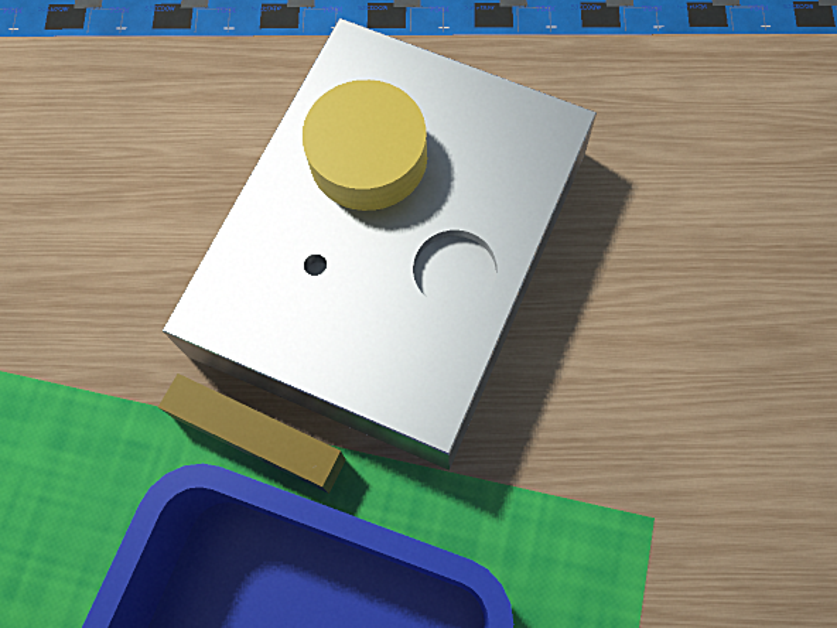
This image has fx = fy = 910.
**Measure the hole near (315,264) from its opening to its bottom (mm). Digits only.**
8

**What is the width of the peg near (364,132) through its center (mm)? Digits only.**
46

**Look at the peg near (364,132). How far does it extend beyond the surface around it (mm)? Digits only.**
18

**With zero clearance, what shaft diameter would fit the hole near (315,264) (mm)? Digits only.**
9

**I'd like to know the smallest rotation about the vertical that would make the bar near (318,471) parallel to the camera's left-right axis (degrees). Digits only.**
26

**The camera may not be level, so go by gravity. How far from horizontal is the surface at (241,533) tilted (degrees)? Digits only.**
0

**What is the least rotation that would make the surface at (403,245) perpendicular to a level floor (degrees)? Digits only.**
90

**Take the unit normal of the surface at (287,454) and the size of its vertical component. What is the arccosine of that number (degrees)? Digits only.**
0

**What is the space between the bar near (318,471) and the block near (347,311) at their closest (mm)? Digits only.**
10

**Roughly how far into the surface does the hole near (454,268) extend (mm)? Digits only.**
6

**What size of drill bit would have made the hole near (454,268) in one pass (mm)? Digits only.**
31

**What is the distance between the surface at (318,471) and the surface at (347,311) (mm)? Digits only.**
59

